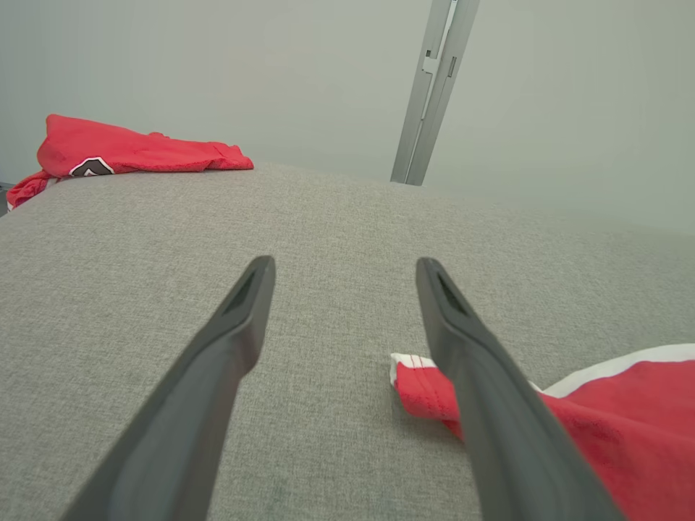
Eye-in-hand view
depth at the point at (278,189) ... 378 millimeters.
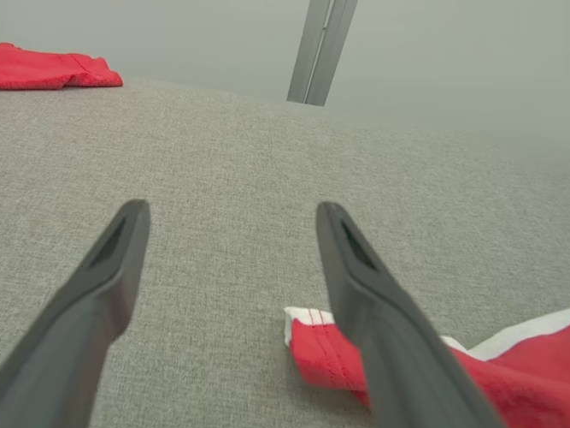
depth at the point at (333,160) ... 351 millimeters.
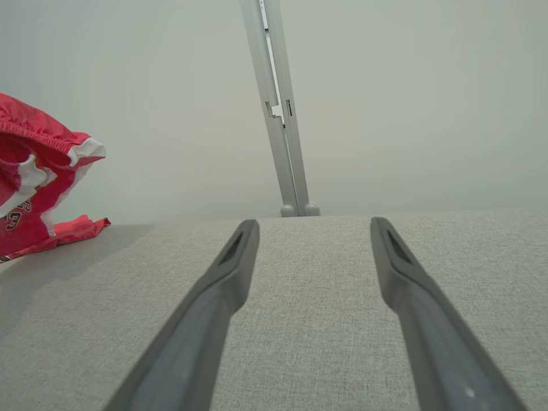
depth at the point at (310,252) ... 321 millimeters.
